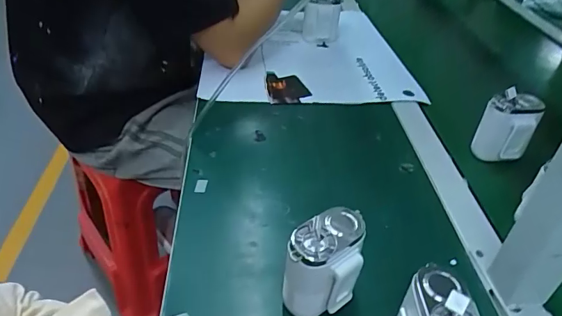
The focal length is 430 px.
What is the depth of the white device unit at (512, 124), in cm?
53.6
